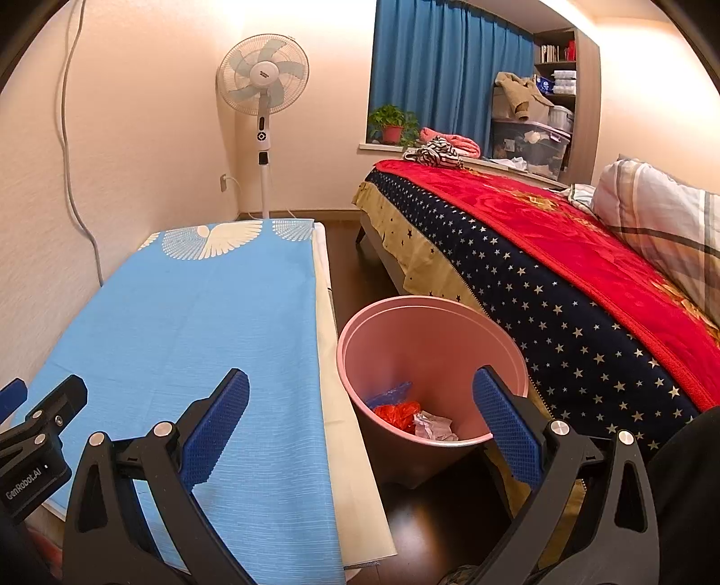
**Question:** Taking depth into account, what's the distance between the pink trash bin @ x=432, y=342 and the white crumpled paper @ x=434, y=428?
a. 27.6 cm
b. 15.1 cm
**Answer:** b

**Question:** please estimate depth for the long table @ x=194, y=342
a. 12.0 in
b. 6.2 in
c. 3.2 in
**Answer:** a

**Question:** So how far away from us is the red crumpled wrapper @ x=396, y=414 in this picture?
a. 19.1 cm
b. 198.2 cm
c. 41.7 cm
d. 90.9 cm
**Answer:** c

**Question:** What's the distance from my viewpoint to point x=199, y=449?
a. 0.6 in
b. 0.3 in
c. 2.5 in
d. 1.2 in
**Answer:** c

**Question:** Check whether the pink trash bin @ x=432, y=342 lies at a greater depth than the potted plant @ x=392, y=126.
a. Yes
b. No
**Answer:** b

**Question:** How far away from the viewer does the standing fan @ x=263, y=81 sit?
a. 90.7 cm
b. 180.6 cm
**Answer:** a

